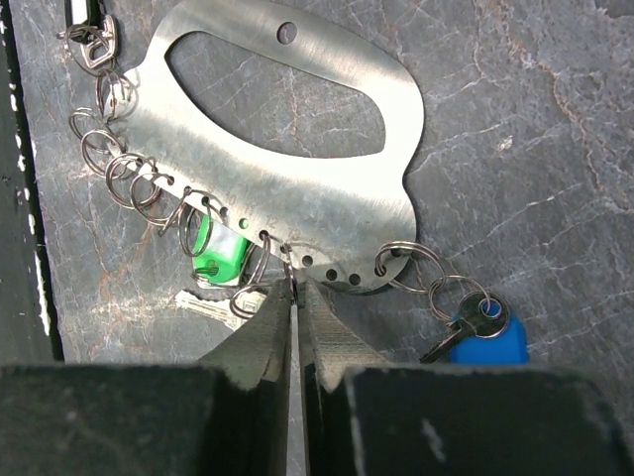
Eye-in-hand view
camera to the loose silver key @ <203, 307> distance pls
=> 181mm
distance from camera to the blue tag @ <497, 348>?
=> 131mm
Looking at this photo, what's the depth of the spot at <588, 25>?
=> 120mm
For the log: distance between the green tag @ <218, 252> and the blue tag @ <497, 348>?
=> 106mm
